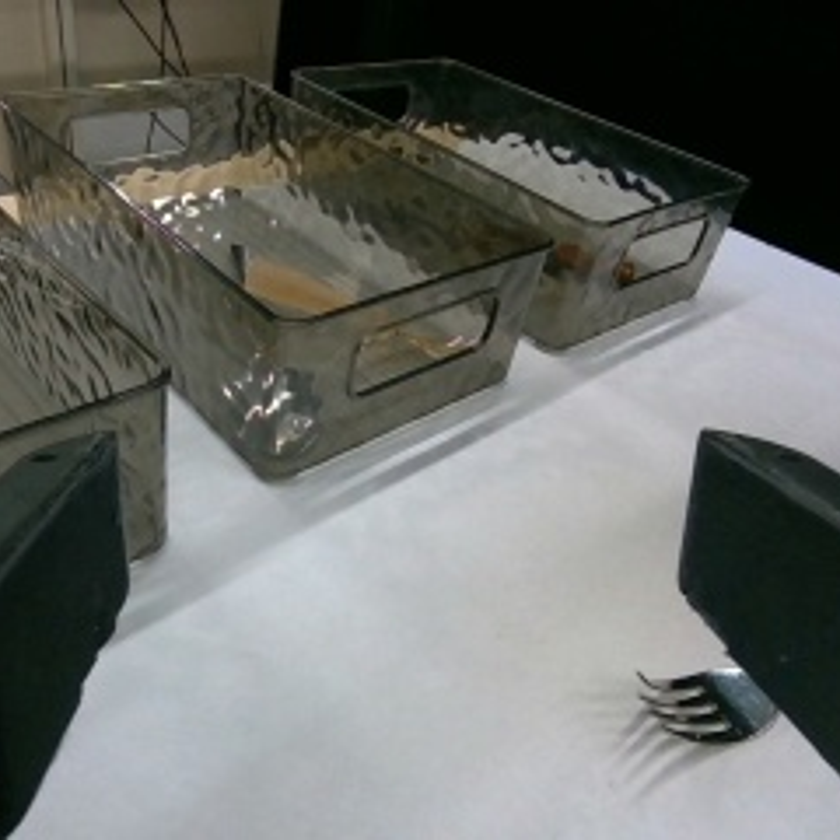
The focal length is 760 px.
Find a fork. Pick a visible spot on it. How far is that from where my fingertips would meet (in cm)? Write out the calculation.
Where the fingertips would meet: pixel (410, 470), depth ≈ 11.4 cm
Fork: pixel (708, 705), depth ≈ 24.9 cm
Ahead = object depth − fingertip depth = 24.9 − 11.4 = 13.5 cm
Right of the fingertips ≈ 11.0 cm
Down from the fingertips ≈ 8.6 cm
Total distance = √(ahead² + right² + down²) = √(13.5² + 11.0² + 8.6²) = 19.4 cm
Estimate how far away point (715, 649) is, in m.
0.27
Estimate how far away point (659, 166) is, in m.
0.48
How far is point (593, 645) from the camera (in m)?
0.27
